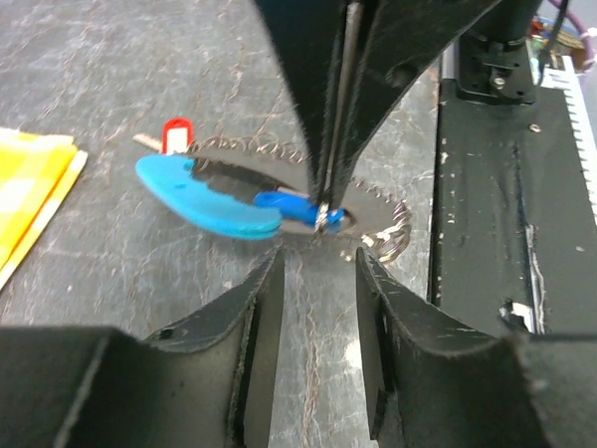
- If pixel size alone were used to judge real size, would that method underestimate or overestimate the curved blue tag seen at column 217, row 213 relative to the red tag seen at column 177, row 138?
= overestimate
- In a depth map coloured red for near and blue for far, would the red tag seen at column 177, row 138 be redder than the curved blue tag seen at column 217, row 213?
= no
- Suppose the photo is turned upside down. Does the red tag seen at column 177, row 138 end up nearer the top than the curved blue tag seen at column 217, row 213?
= no
